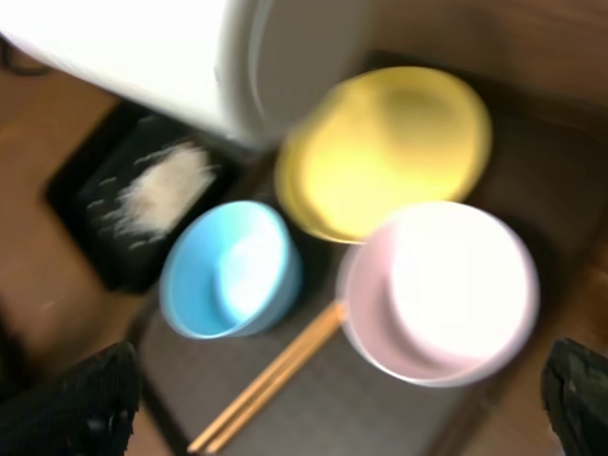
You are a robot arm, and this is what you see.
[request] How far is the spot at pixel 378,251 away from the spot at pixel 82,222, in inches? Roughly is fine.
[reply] It's about 17 in.
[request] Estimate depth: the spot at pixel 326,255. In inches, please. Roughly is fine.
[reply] Depth: 14 in.
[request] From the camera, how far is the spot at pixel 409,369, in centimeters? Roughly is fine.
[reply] I'd say 26 cm.
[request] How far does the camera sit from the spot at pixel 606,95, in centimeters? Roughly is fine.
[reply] The spot at pixel 606,95 sits about 30 cm away.
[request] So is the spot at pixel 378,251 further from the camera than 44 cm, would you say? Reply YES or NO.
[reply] NO.
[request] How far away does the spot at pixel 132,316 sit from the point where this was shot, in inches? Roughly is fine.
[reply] Looks like 17 in.
